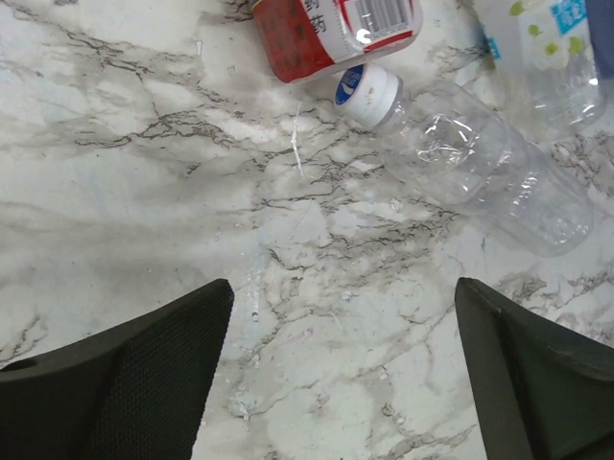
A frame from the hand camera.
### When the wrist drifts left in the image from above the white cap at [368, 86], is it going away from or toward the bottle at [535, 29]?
away from

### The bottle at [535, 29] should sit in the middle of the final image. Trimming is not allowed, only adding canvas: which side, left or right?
right

